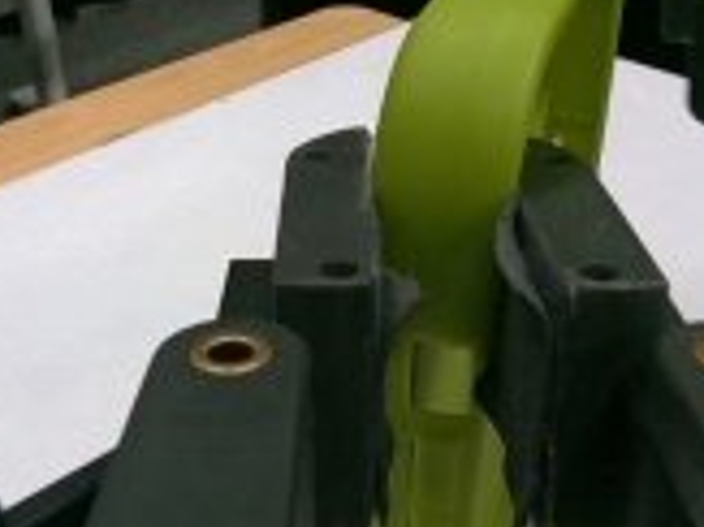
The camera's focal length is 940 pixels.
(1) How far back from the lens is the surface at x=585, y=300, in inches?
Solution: Roughly 3.1 in.
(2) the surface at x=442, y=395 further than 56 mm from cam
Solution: yep
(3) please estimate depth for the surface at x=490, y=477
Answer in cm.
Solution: It's 13.3 cm away.
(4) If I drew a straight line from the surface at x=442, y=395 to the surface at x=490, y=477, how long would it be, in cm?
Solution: Looks like 3.1 cm.
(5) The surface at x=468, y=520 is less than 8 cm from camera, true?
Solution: nope
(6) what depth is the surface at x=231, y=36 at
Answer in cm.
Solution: It's about 231.7 cm away.
